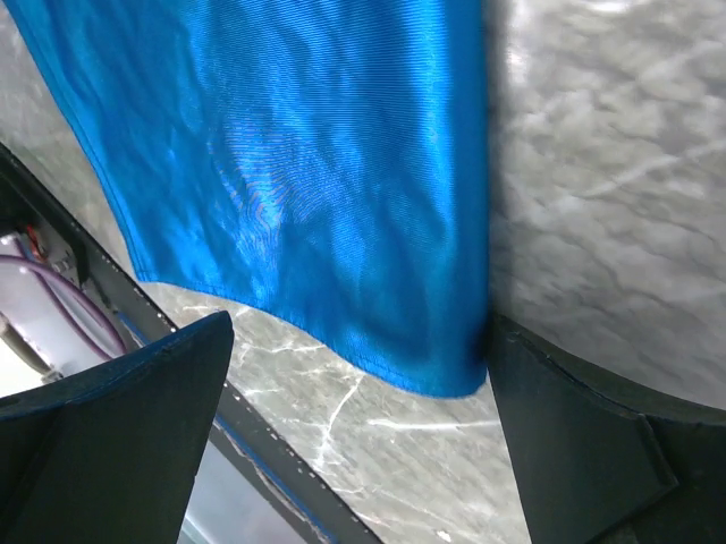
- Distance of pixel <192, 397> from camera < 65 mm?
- no
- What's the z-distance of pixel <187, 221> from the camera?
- approximately 233 mm
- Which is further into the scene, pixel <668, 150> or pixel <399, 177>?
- pixel <399, 177>
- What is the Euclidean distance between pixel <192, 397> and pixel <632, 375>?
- approximately 126 mm
